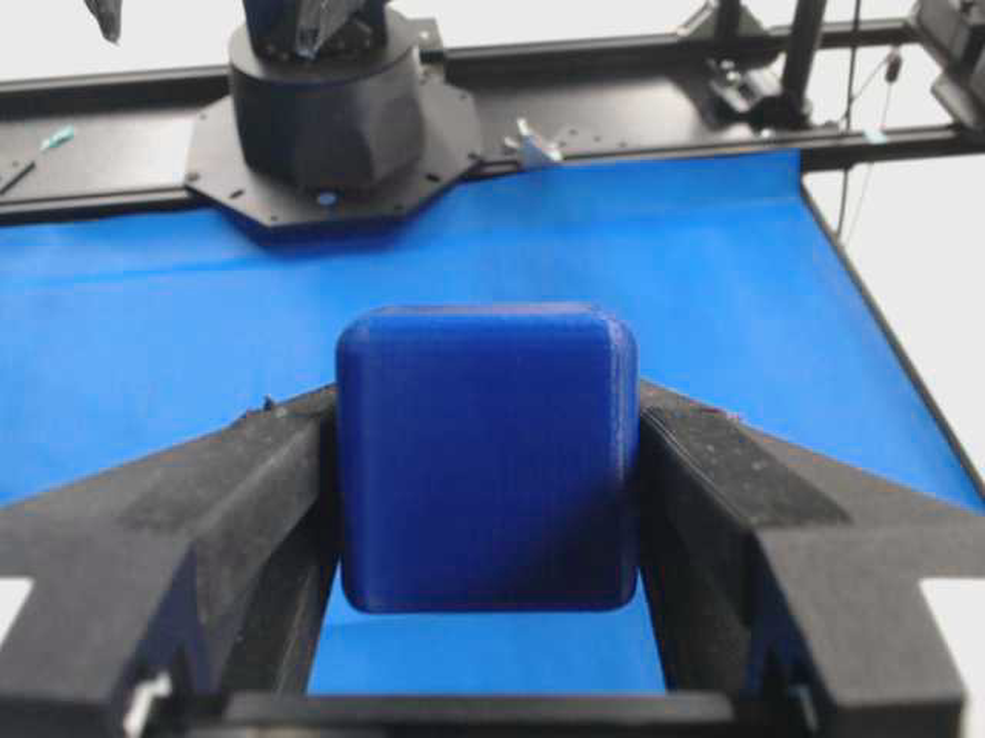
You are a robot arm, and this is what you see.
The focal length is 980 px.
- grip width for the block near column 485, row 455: 42 mm
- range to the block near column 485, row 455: 135 mm
